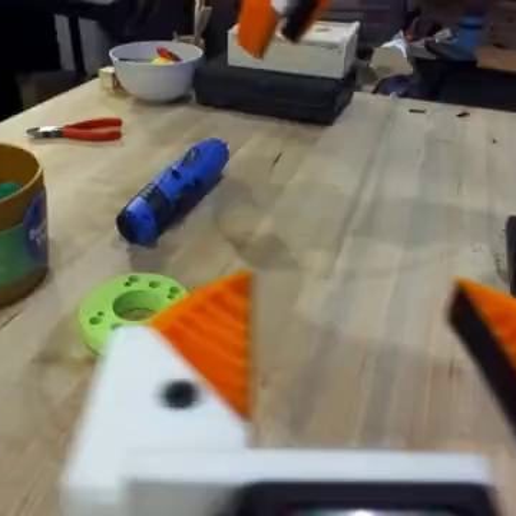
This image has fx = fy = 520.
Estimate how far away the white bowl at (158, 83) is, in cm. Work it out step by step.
Physical size ~ 12.0 cm
Opposite edges: (116, 71), (192, 71)
Size in the image = 192 - 116 = 76 px
Depth = focal length * physical size / size in the image = 520 * 12.0 / 76 = 82.1 cm
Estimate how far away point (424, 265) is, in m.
0.498
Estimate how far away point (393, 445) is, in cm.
33.5
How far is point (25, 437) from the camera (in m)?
0.333
